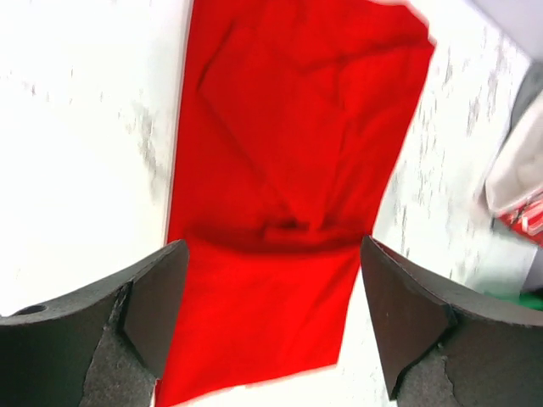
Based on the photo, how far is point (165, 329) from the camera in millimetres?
117

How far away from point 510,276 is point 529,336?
2.404ft

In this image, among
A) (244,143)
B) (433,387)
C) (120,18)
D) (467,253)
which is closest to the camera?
(433,387)

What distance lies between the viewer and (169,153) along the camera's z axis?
0.886ft

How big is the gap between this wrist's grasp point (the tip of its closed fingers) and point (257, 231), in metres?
0.17

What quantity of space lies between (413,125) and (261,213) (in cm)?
22.2

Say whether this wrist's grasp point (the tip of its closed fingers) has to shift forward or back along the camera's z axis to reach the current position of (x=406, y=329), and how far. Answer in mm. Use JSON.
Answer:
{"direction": "back", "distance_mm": 55}

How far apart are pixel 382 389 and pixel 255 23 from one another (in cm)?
54.2

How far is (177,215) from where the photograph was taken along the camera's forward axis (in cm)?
28.2

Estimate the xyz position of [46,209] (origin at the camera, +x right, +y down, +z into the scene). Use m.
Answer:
(-0.167, 0.004, 0.239)

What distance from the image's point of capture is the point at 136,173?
0.860ft

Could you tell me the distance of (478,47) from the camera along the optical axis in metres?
0.42

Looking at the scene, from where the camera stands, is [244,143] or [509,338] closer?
[509,338]

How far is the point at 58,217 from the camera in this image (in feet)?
0.80

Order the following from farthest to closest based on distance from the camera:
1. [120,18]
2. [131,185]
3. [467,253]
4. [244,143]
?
[467,253] > [244,143] > [131,185] > [120,18]

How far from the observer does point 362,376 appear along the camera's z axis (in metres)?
0.49

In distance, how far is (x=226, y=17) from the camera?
261 millimetres

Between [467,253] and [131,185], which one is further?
[467,253]

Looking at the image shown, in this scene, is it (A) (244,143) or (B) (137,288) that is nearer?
(B) (137,288)

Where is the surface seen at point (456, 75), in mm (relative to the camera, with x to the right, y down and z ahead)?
(225, -163, 412)

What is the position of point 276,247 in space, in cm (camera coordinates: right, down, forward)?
(0.0, 4.2, 32.9)

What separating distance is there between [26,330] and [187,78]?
24.0 centimetres

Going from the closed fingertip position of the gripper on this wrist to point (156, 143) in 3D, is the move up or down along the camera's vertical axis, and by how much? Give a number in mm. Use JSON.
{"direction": "up", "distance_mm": 67}

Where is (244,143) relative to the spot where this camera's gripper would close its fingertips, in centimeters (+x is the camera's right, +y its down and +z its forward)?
(-2.6, -7.2, 14.0)

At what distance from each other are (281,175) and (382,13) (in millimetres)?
193

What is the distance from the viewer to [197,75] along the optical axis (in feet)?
0.86

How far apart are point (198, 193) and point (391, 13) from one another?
264mm
